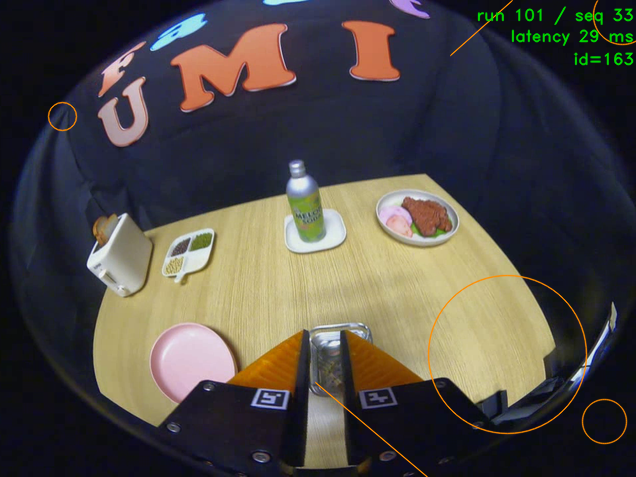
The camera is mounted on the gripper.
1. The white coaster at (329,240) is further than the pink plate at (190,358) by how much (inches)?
7.0
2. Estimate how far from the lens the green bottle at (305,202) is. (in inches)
15.3
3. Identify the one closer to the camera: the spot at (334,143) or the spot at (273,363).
spot at (273,363)
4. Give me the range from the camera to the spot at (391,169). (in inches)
27.2
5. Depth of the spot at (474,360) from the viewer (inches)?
8.4
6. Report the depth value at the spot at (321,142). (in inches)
23.7
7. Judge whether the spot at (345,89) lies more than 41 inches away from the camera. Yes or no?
no
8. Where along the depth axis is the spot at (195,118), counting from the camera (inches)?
19.1
